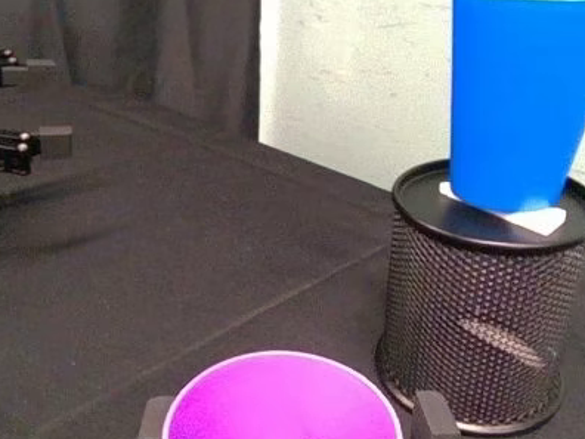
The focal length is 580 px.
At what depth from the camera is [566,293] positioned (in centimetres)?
23.7

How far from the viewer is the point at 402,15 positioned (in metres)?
0.779

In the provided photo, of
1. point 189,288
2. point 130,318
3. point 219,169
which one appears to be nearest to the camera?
point 130,318

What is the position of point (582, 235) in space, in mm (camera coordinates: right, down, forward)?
(107, 6, 223)

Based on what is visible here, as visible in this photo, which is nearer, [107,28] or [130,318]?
[130,318]

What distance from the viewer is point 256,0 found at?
0.891 meters

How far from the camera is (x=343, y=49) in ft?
2.841

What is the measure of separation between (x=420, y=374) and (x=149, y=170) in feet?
1.150

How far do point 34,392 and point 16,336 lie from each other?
0.050m

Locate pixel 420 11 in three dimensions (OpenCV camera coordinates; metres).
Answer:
(0.163, -0.268, 0.760)

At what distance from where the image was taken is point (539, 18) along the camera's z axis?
0.652 ft

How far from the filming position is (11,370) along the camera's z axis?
286 millimetres

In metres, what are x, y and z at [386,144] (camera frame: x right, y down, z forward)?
(0.136, -0.110, 0.866)

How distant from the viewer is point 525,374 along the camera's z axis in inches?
9.87

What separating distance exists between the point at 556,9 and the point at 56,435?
0.258 m

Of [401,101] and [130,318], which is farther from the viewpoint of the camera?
[401,101]

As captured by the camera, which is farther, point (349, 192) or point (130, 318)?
point (349, 192)

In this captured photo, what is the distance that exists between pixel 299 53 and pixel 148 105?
0.300 m

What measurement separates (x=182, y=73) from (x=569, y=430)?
77.9 cm

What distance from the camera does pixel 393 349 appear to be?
11.01 inches

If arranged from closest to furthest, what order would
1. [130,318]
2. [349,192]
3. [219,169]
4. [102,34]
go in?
[130,318] → [349,192] → [219,169] → [102,34]

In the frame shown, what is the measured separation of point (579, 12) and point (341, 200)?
298mm

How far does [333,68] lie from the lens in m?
0.892
